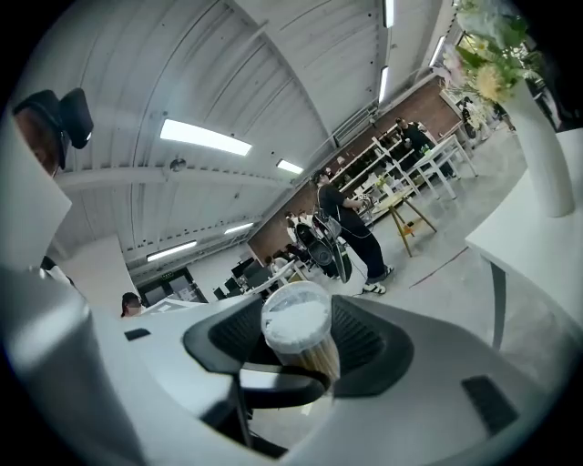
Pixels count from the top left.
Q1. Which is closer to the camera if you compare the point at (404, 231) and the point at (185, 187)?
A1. point at (404, 231)

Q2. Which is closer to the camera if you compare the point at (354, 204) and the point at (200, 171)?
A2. point at (354, 204)

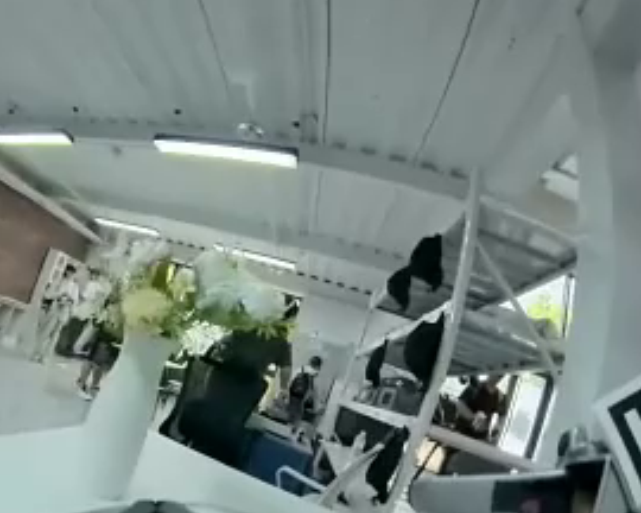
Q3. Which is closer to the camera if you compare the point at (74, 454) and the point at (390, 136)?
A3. point at (74, 454)

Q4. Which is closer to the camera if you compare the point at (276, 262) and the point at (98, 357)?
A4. point at (98, 357)

